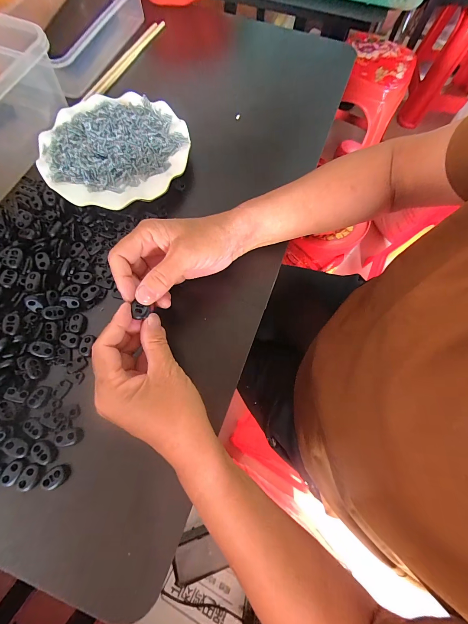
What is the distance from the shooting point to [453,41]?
1.237 metres

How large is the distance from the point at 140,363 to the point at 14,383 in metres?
0.123

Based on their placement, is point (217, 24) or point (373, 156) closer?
point (373, 156)

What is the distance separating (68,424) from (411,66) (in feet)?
4.648

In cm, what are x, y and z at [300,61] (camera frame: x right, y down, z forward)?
(11.7, -43.7, 49.0)

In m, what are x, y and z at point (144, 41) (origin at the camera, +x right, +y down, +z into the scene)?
(-0.148, -0.451, 0.468)

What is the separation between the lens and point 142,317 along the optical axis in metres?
0.244

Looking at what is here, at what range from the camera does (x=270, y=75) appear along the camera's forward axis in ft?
1.636

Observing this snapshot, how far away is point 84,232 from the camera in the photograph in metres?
0.328

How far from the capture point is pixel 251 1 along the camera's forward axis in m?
0.536

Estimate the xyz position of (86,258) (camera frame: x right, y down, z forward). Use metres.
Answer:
(-0.167, -0.061, 0.319)

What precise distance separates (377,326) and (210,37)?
1.827ft

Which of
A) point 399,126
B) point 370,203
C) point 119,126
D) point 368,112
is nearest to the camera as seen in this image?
point 370,203

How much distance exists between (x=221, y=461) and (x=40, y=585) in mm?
177

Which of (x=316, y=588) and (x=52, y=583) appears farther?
(x=52, y=583)

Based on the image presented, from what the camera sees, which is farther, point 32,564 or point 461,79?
point 461,79

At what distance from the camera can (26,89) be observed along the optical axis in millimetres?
411

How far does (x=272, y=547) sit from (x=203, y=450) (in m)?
0.084

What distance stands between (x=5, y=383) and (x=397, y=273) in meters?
0.422

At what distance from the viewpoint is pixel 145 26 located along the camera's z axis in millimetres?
481

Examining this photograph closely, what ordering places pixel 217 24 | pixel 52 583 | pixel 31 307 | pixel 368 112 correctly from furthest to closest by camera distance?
pixel 368 112 → pixel 217 24 → pixel 31 307 → pixel 52 583

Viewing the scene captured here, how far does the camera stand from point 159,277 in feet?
0.781

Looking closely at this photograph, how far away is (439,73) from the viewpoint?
1.348 meters
